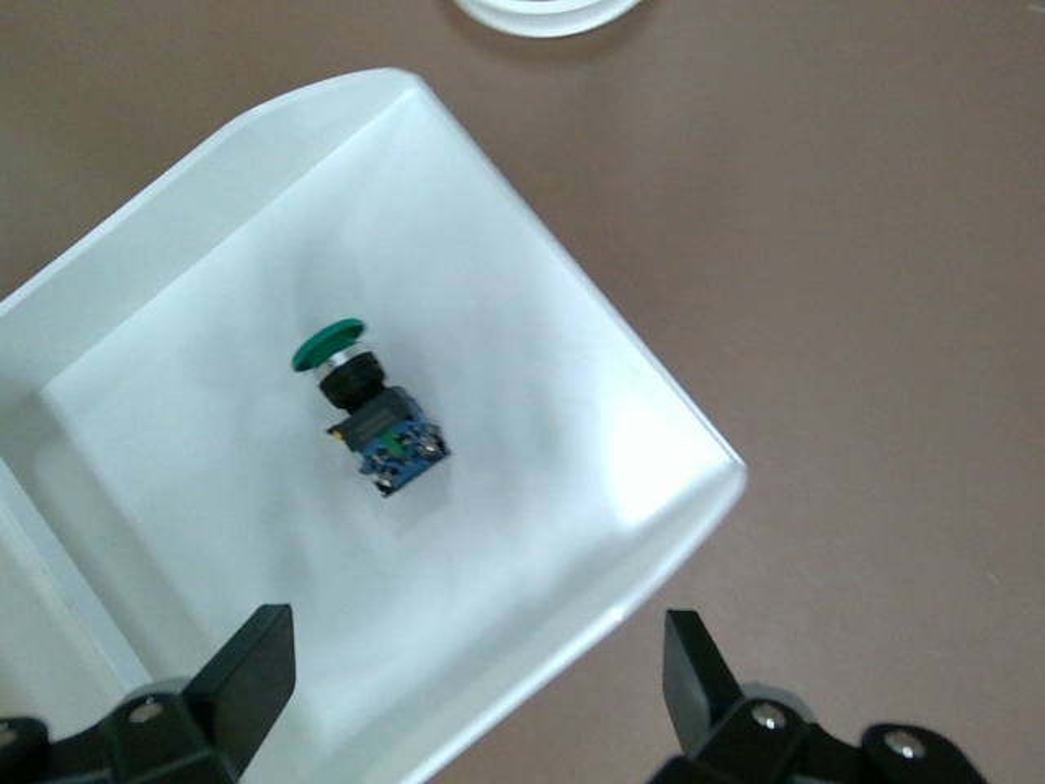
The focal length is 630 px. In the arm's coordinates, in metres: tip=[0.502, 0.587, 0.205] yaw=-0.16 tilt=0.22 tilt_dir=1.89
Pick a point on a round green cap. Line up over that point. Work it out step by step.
Round green cap: at (338, 335)
Spot straight below the gripper: (532, 540)
Error right in the image ≈ -0.083 m
Error up in the image ≈ 0.096 m
Image right, in the arm's axes = (cos(yaw), sin(yaw)) = (cos(-0.16), sin(-0.16)) = (0.987, -0.159)
Image up, in the arm's axes = (-sin(yaw), cos(yaw)) = (0.159, 0.987)
Move = error right × image right + error up × image up = -0.083 × (0.987, -0.159) + 0.096 × (0.159, 0.987) = (-0.067, 0.108) m
Goal = tip + move = (0.502, 0.587) + (-0.067, 0.108) = (0.435, 0.695) m
Distance to move = √((-0.067)² + 0.108²) = 0.127 m
Already lined up (within 0.02 m)? 0.127 ≥ 0.02, so no
